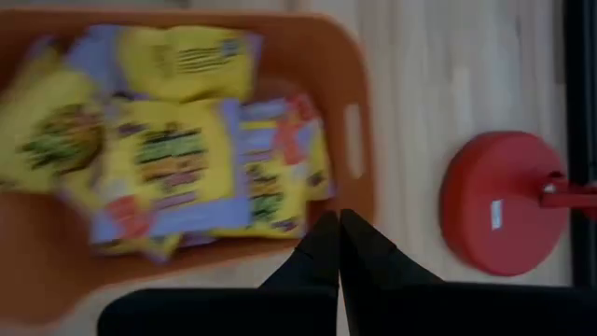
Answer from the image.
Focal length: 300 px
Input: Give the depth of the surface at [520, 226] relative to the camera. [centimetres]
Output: 29.4 centimetres
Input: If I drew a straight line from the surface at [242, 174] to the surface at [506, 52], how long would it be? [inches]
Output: 11.9 inches
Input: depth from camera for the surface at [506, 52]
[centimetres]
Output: 30.9 centimetres
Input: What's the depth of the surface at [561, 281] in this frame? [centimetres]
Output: 36.0 centimetres
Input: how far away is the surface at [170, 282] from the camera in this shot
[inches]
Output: 9.0 inches
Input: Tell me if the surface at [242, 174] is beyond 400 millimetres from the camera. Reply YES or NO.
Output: NO
